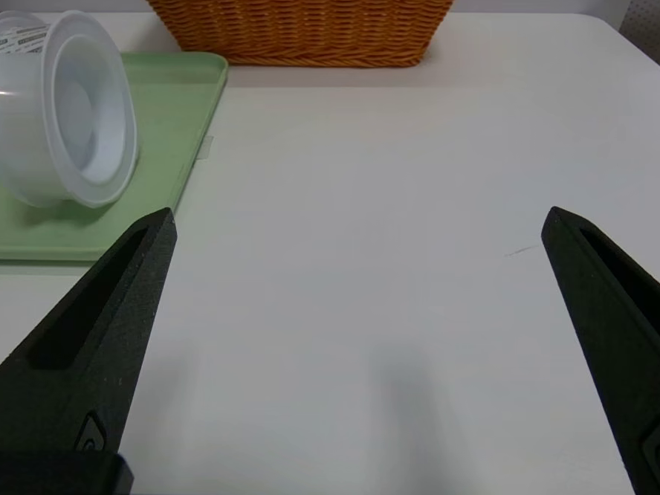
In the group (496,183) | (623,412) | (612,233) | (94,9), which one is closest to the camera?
(623,412)

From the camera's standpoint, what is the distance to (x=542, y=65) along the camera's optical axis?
1.512 feet

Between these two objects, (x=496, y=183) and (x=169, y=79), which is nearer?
(x=496, y=183)

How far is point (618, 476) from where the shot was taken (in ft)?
0.597

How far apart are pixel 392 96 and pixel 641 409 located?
0.366m

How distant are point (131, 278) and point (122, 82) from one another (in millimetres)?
250

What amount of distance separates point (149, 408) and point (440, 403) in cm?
12.1

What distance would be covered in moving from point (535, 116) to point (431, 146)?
0.103 m

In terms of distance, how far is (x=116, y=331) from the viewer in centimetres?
8.2

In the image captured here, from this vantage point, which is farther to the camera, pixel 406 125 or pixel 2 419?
pixel 406 125

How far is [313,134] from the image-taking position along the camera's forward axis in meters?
0.362

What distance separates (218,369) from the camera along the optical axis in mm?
213

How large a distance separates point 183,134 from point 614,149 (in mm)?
316

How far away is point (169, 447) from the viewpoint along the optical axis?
0.186 m

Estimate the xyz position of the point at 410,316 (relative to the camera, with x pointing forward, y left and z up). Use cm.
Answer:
(23.6, -3.9, -3.4)

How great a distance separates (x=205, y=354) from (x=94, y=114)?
0.548 ft

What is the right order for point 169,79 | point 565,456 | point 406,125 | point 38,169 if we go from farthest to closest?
1. point 169,79
2. point 406,125
3. point 38,169
4. point 565,456

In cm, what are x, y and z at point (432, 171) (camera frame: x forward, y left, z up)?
(32.9, -6.9, 5.2)

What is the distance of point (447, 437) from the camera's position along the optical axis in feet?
0.630

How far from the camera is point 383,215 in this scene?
0.962 feet

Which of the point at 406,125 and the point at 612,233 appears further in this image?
the point at 406,125

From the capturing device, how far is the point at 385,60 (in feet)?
1.459

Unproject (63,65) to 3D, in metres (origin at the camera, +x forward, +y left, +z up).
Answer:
(0.246, 0.140, 0.095)
